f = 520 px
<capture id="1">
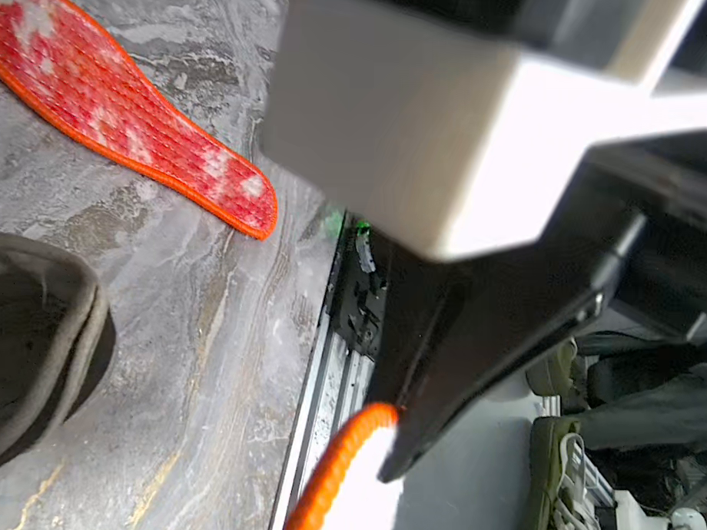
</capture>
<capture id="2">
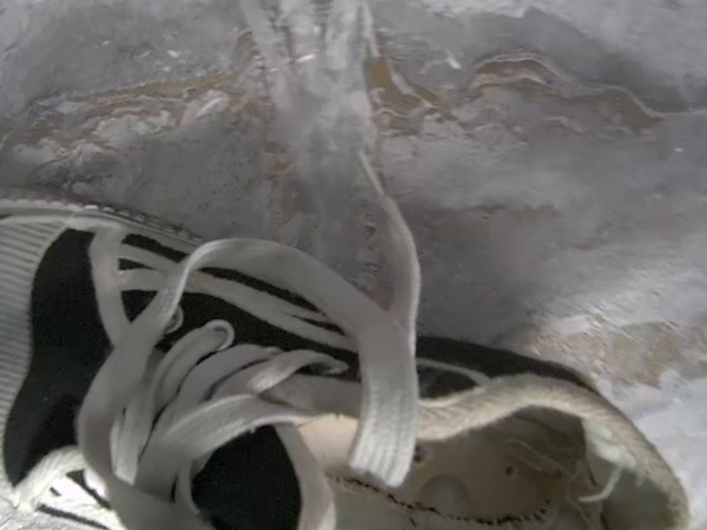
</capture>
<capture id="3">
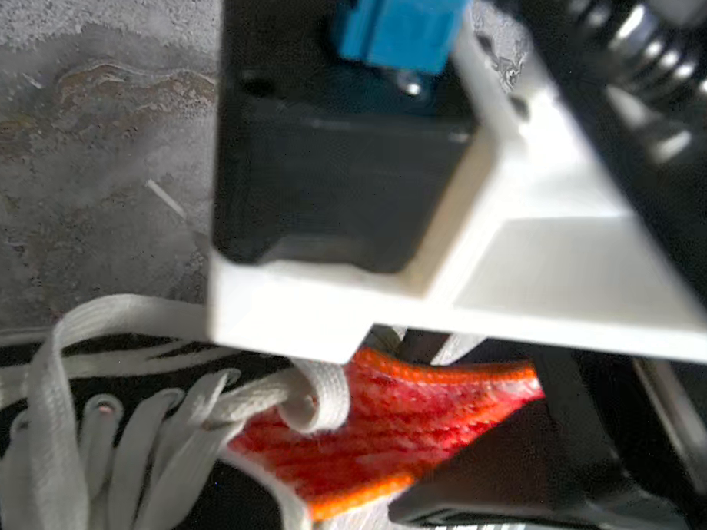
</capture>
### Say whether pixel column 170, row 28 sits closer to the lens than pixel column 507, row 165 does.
No.

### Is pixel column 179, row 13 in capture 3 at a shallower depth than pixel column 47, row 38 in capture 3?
No.

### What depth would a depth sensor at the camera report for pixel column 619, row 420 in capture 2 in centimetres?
Roughly 15.3 cm.

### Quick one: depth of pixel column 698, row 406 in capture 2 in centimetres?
Roughly 24.1 cm.

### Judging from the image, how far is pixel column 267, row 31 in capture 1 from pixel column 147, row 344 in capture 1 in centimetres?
Roughly 28.7 cm.

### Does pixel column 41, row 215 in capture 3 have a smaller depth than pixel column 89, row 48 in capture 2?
No.

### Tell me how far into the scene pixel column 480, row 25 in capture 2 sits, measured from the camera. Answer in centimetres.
Roughly 20.2 cm.

